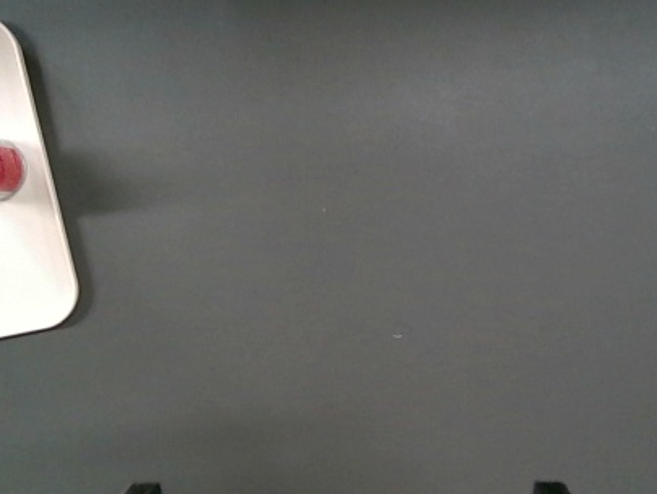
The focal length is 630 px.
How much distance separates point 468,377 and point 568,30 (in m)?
0.311

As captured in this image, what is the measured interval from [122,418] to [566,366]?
15.60 inches

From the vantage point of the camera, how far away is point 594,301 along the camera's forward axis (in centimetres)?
53.0

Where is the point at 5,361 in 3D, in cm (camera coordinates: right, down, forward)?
(-28.2, 10.1, 56.6)

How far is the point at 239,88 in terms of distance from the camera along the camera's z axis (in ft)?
1.785

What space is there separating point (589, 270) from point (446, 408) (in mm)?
175

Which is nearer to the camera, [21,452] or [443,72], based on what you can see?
[443,72]

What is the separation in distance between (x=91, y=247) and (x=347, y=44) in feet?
0.920

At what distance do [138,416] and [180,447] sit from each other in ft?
0.151

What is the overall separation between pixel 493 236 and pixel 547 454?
202 millimetres

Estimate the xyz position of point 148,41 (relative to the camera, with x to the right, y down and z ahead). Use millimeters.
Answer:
(-150, -172, 548)

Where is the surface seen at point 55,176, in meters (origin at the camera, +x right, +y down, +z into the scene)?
(-0.232, -0.060, 0.558)

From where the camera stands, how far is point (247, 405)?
55.3cm

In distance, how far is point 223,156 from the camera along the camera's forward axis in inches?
21.55

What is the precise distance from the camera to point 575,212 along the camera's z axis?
0.528m

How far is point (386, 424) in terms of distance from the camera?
1.791ft

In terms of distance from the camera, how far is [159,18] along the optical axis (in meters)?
0.546

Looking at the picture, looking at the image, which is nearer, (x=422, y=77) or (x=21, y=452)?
(x=422, y=77)

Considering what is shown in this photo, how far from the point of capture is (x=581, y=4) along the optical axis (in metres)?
0.522

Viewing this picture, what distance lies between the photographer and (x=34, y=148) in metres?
0.557
